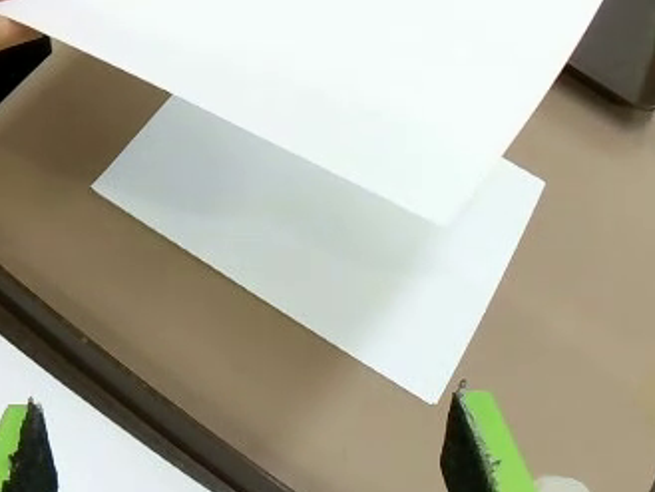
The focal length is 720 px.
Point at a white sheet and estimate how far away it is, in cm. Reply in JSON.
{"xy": [383, 283], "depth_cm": 52.0}
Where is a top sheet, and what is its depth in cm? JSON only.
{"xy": [371, 14], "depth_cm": 36.2}
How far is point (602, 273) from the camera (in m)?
0.533
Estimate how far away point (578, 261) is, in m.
0.537
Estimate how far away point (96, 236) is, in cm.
52.6
